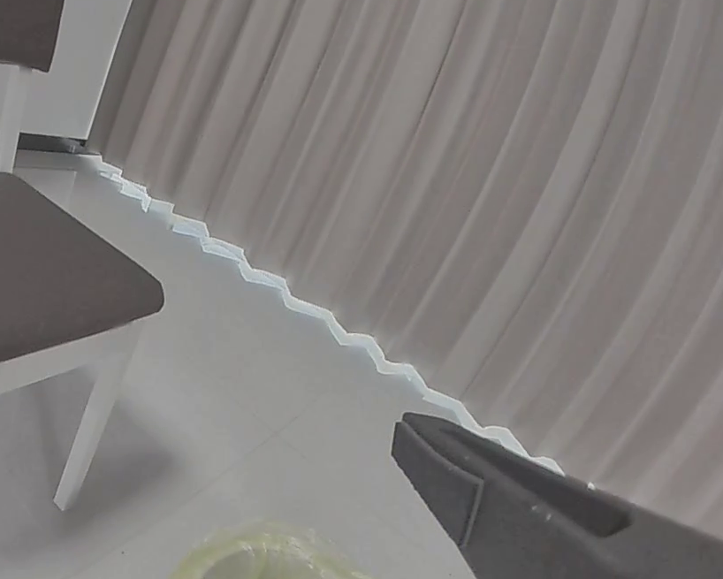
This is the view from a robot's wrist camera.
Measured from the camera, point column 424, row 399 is 160.8 cm away.
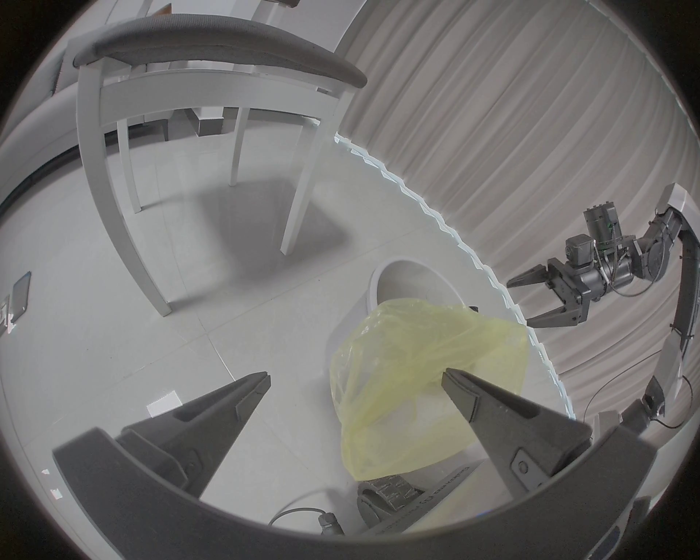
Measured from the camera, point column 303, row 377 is 35.2 cm away.
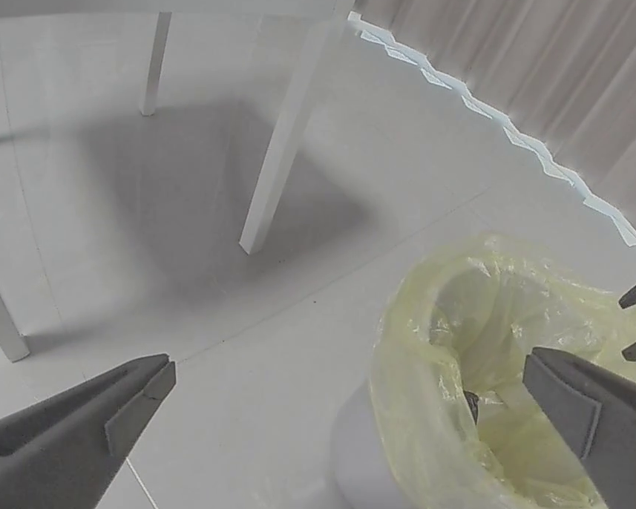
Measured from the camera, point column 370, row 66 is 126.1 cm away.
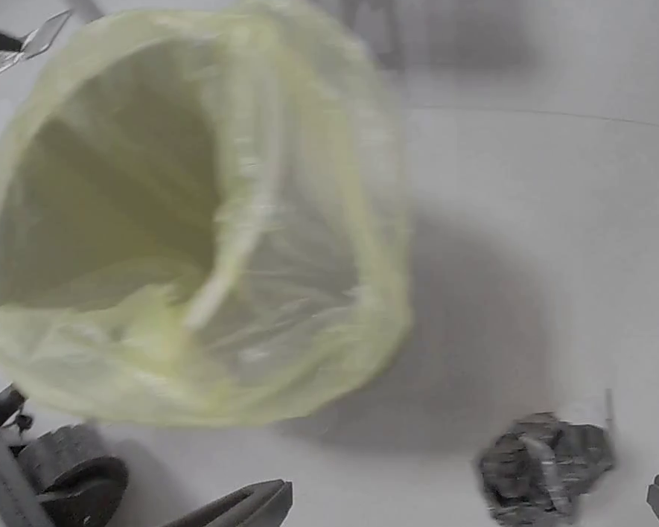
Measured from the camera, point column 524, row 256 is 35.2 cm away.
